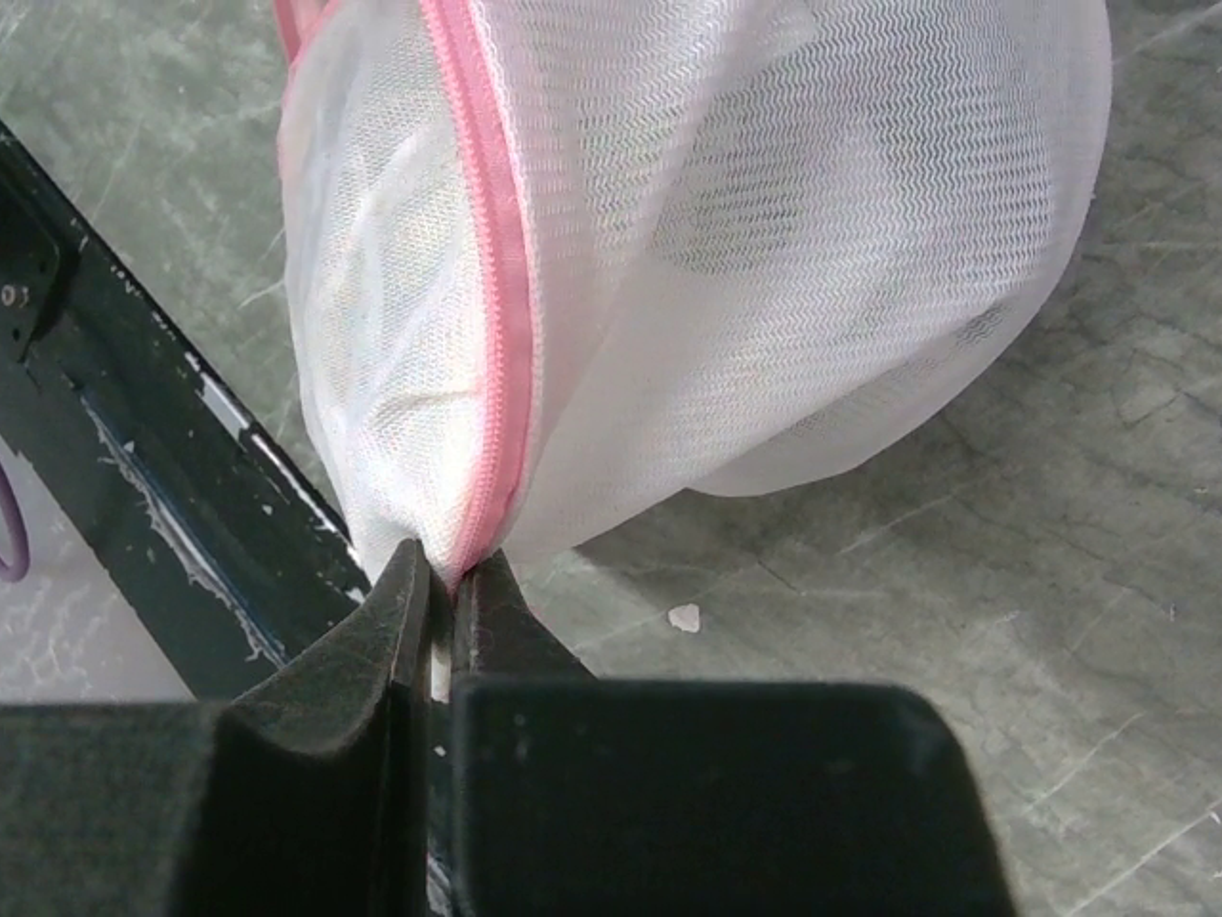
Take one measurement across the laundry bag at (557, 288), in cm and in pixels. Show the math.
True span: about 14.1 cm
Edge pixels: (287, 288), (1053, 288)
Apparent span = 1053 - 287 = 766 px
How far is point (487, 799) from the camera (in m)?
0.031
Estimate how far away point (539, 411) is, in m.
0.114
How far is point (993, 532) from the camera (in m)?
0.207
